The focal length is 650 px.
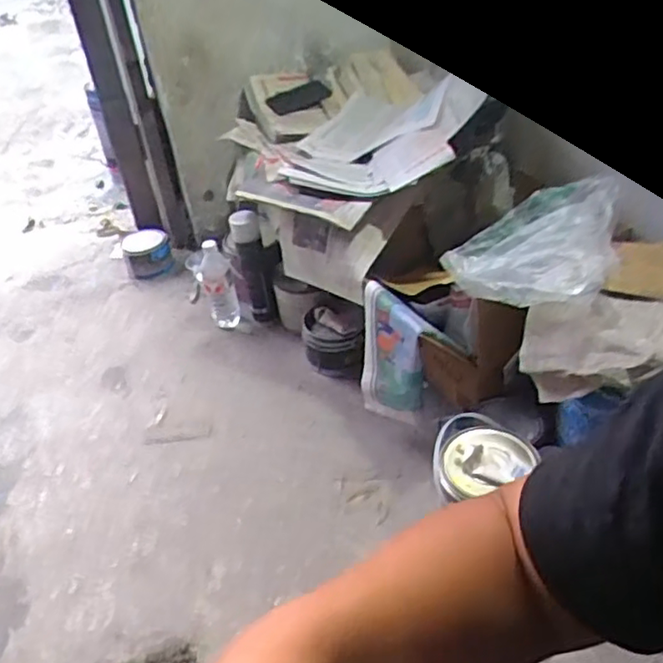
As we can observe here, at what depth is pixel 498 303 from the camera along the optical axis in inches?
40.34

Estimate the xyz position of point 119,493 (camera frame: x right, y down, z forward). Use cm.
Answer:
(-39.8, 30.6, 121.6)

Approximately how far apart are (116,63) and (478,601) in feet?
4.743

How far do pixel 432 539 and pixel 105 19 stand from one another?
4.516 feet

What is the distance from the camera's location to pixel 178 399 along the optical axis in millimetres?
1370

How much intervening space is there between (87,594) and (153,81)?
102.9cm

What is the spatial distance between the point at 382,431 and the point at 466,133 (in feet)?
1.995

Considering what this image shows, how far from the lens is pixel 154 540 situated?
1114 millimetres

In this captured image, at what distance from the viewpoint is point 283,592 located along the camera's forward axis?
3.391 feet

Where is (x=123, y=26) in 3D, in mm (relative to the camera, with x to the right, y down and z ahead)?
(-431, -631, 1336)

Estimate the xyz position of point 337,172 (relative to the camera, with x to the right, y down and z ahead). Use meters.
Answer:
(0.013, -0.330, 1.343)

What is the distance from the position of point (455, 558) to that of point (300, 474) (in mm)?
869

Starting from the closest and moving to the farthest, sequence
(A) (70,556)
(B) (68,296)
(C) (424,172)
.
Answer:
1. (A) (70,556)
2. (C) (424,172)
3. (B) (68,296)

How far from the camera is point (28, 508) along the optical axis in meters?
1.188

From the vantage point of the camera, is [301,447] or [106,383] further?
[106,383]

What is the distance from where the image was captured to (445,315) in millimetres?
1182

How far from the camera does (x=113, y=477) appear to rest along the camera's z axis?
124.0 cm

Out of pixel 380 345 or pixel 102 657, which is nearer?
pixel 102 657

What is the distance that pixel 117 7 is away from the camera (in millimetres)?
1299

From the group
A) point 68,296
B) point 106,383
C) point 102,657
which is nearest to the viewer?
point 102,657

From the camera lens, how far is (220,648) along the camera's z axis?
98.2 centimetres

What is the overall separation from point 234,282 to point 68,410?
1.524 feet
